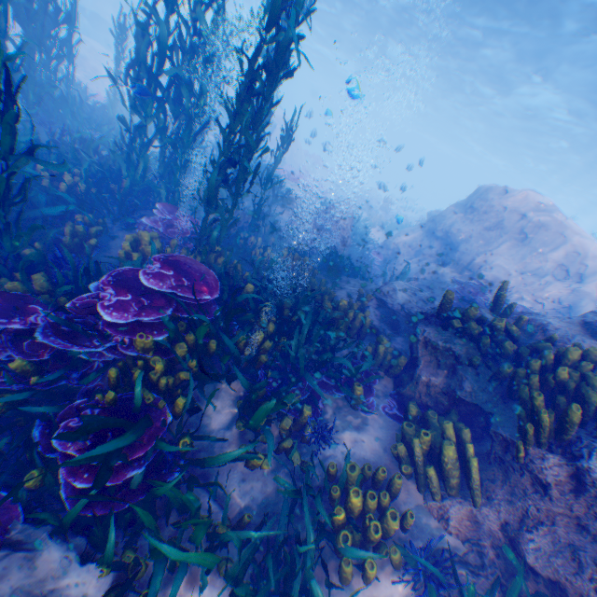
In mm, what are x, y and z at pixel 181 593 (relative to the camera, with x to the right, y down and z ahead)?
(-1065, 2687, 2717)

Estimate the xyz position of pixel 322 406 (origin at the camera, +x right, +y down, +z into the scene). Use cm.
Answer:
(39, 177, 490)

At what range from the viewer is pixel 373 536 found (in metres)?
3.13

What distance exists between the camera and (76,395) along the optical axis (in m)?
3.78

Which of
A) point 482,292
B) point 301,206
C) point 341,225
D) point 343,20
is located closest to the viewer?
point 482,292

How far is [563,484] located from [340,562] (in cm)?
253

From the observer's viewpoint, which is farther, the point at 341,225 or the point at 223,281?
the point at 341,225

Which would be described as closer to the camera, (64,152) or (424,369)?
(424,369)

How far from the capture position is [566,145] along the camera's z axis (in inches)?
1089

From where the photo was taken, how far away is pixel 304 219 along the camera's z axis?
12117mm

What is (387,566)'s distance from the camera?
3262 millimetres

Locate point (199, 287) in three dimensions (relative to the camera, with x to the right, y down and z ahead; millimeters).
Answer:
(-1429, -154, 4293)

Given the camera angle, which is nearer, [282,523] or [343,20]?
[282,523]

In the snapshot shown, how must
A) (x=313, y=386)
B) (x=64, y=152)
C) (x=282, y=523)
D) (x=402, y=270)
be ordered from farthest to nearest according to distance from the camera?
(x=402, y=270) > (x=64, y=152) > (x=313, y=386) > (x=282, y=523)

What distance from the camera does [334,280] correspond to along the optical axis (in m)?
9.64

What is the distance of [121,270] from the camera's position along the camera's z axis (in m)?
3.94

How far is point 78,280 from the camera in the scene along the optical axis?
477 cm

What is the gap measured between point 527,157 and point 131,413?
5023 cm

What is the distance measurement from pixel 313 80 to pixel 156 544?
81.5m

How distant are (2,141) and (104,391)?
3.13 m

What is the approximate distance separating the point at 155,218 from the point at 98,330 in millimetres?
3853

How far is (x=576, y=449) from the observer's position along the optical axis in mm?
3293

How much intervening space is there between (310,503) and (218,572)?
4.14 feet
